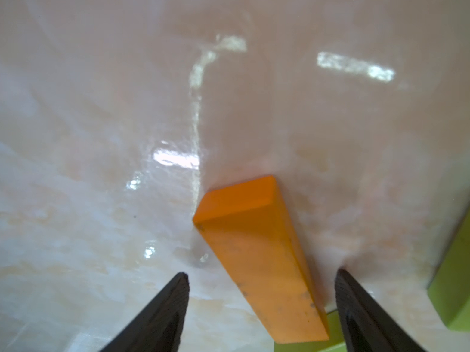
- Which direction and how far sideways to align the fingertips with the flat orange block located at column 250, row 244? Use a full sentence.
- Relative to the jaws, the side-to-side position of the flat orange block located at column 250, row 244 is 3 millimeters left.
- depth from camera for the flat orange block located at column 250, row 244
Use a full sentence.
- The camera sees the flat orange block located at column 250, row 244 at a depth of 68 millimeters.
